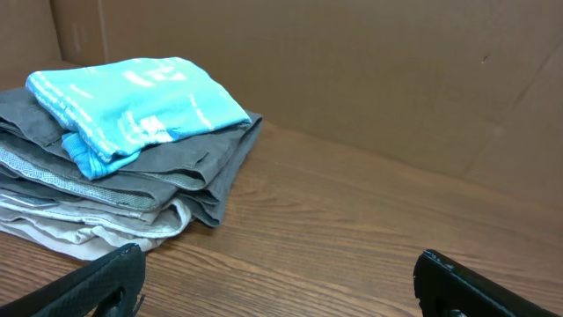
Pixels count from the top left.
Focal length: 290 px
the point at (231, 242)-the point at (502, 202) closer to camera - the point at (231, 242)
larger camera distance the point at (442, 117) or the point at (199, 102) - the point at (442, 117)
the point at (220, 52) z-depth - 55.4 cm
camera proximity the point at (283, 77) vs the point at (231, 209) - the point at (231, 209)
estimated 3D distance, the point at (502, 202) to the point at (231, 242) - 57.1 cm
